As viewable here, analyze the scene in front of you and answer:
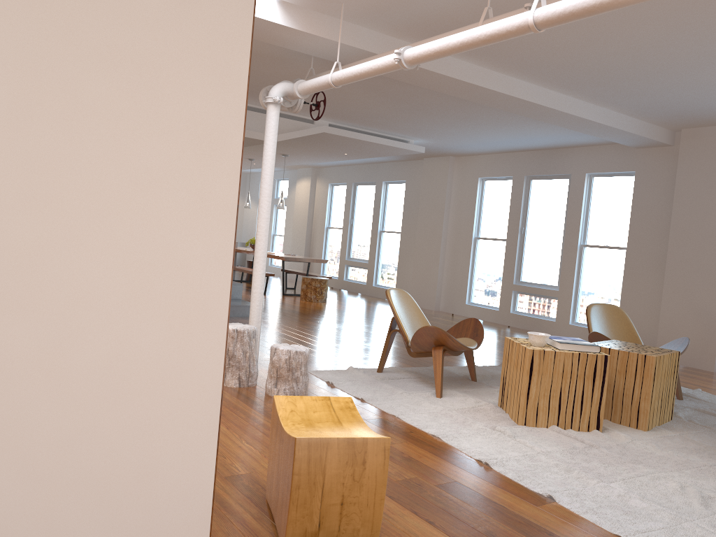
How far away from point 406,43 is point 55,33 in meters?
4.38

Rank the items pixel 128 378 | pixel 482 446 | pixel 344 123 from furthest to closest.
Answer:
pixel 344 123
pixel 482 446
pixel 128 378

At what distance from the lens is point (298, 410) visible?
8.29ft

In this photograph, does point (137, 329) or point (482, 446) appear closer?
point (137, 329)

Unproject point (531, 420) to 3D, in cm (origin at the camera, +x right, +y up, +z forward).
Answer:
(113, -99, 402)

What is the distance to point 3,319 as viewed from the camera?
1.15 metres

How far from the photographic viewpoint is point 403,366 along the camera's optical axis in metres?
5.70

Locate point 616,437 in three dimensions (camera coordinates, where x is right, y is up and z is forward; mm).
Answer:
(1660, -1085, 3983)

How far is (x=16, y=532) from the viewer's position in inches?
47.1

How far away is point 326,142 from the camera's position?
30.5ft

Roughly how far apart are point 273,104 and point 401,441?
2.75 meters

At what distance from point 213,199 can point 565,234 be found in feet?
26.9

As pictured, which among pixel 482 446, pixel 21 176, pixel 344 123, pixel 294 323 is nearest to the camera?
pixel 21 176

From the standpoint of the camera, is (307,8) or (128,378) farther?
(307,8)

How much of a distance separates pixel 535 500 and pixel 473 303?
25.0ft

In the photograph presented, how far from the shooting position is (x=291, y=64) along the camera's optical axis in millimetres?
5874

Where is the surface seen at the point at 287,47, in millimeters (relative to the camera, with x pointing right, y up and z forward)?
(-573, 1806, 5059)

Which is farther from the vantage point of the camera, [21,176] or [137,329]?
[137,329]

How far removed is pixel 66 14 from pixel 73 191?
1.08ft

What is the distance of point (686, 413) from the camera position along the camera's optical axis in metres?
4.82

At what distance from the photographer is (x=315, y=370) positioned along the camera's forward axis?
17.0 ft

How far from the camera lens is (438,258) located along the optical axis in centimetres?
1085

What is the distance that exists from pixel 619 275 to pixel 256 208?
36.7 ft
